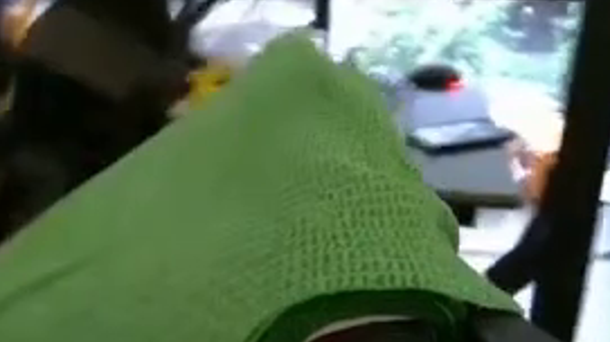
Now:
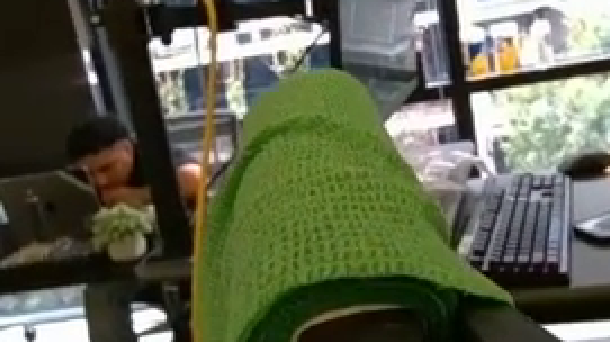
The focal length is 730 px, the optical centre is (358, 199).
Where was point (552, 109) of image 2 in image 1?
[411, 27]
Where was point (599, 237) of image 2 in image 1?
[429, 145]
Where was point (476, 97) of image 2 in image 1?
out of view
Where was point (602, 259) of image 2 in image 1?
[428, 167]
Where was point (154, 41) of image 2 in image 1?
out of view
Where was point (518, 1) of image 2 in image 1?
out of view
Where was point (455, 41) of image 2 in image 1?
out of view
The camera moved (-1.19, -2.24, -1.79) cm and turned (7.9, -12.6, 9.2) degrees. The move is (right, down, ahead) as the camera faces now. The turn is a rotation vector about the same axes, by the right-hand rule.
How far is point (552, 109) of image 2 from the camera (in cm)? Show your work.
Match in image 1: (411, 27)
Lens distortion: small
Without the rotation = (411, 27) rotated by (-7.9, 12.6, -9.2) degrees = (553, 107)
Disparity in y = 107 - 109 = -2 px, too small to triangulate
Depth ≈ 336.8 cm
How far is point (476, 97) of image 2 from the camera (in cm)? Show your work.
Match in image 1: out of view, so can't triangulate
Depth ≈ 338.7 cm
